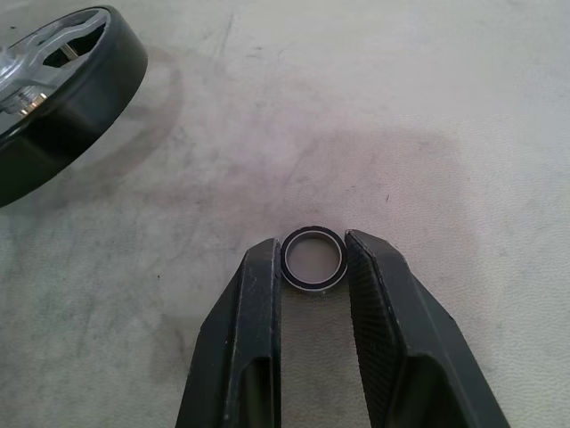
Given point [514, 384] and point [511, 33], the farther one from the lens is point [511, 33].
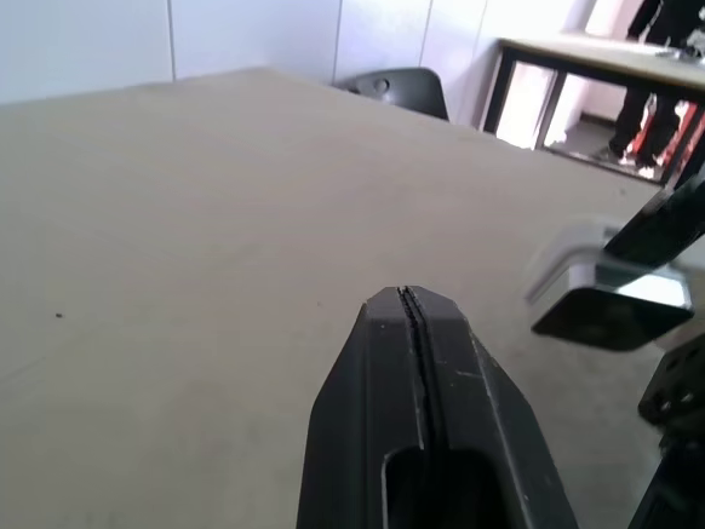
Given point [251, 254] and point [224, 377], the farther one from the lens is point [251, 254].
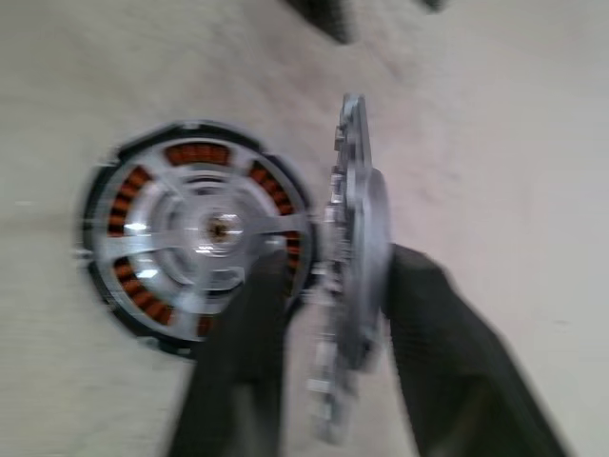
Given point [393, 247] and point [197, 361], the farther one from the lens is point [393, 247].
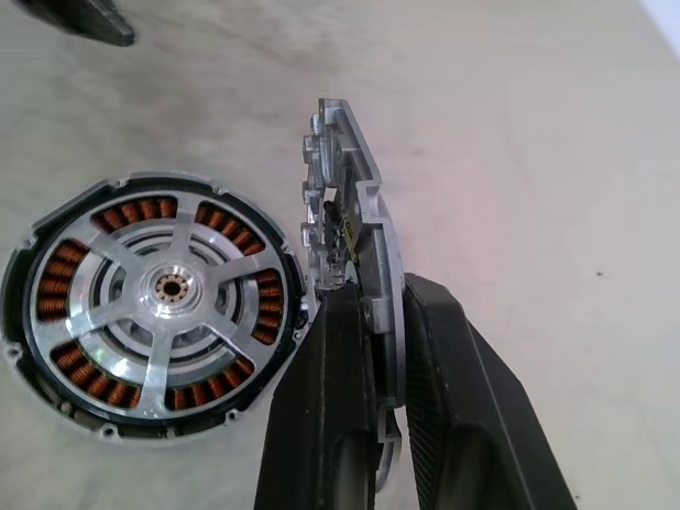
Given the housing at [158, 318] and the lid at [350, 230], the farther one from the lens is the housing.
